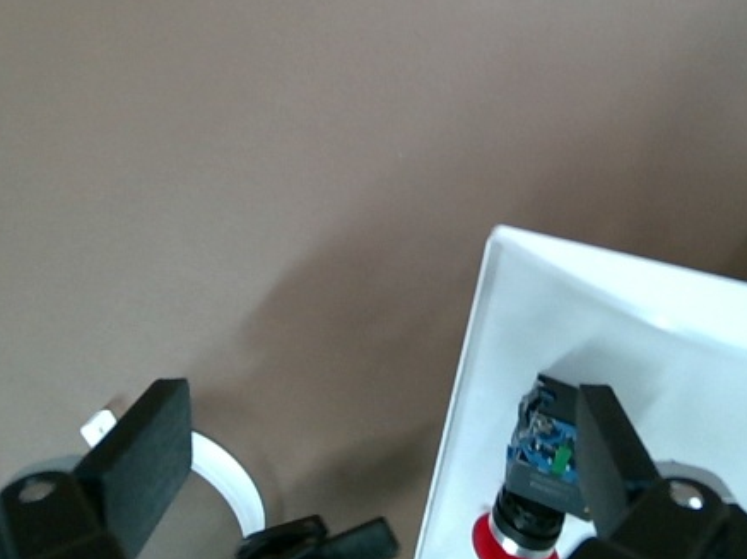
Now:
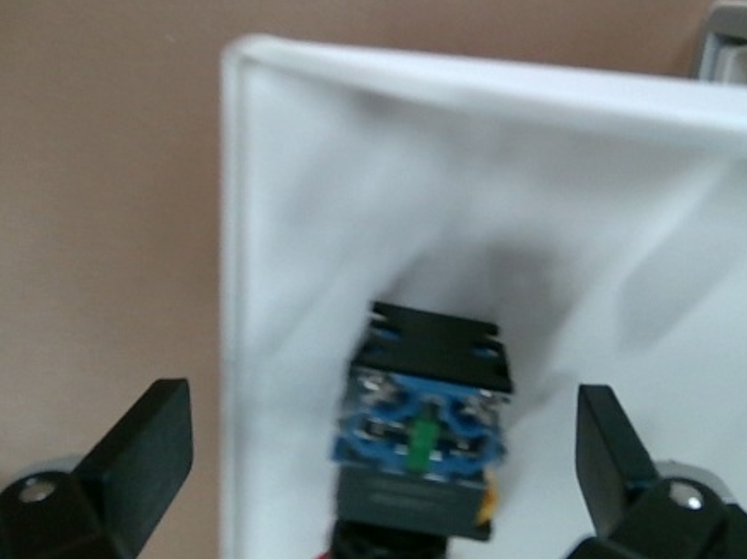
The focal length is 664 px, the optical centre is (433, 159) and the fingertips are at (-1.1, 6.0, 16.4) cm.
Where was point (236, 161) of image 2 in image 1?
[489, 294]
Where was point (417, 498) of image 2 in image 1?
[555, 489]
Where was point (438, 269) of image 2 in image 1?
[579, 362]
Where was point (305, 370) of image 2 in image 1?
[502, 407]
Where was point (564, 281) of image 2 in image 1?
[659, 384]
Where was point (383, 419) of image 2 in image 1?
[542, 442]
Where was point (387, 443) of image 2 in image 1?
[542, 455]
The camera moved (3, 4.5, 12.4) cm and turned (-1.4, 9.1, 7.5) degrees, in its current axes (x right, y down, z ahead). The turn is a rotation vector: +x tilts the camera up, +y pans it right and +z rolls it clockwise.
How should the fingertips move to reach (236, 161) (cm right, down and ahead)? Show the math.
In image 1: (489, 294)
Lens distortion: small
Corrected for the turn = (489, 294) rotated by (1.4, -9.1, -7.5) degrees = (400, 275)
Shift in x = 400 - 236 = 164 px
Pixels from centre = 400 - 433 = -33 px
Depth = (focal length · move right - pixels from centre · move ahead) / shift = (664 · 3 - (-33) · 12.4) / 164 = (1992 - (-409.2)) / 164 = 2401.2 / 164 = 14.6 cm
Right of the camera = (x - centre x) · depth / focal length = (236 - 433) · 14.6 / 664 = -4.3 cm
Down from the camera = (y - centre y) · depth / focal length = (161 - 159) · 14.6 / 664 = 0.0 cm
From the fingertips = (right, down, depth) - fingertips = (-4.3, 0.0, 14.6) - (-1.1, 6.0, 16.4) = (-3.2, -6.0, -1.8) cm
Would closing now pinch that exact spot? no
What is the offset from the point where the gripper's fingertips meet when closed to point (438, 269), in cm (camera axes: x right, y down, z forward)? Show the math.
In image 1: (579, 362)
Lens distortion: small
Corrected for the turn = (579, 362) rotated by (1.4, -9.1, -7.5) degrees = (494, 326)
Shift in y = 326 - 269 = 57 px
Pixels from centre = 326 - 159 = 167 px
Depth = (focal length · move down - pixels from centre · move ahead) / shift = (664 · 4.5 - 167 · 12.4) / 57 = (2988 - 2070.8) / 57 = 917.2 / 57 = 16.1 cm
Right of the camera = (x - centre x) · depth / focal length = (438 - 433) · 16.1 / 664 = 0.1 cm
Down from the camera = (y - centre y) · depth / focal length = (269 - 159) · 16.1 / 664 = 2.7 cm
From the fingertips = (right, down, depth) - fingertips = (0.1, 2.7, 16.1) - (-1.1, 6.0, 16.4) = (1.2, -3.3, -0.3) cm
Would closing now pinch that exact spot? no
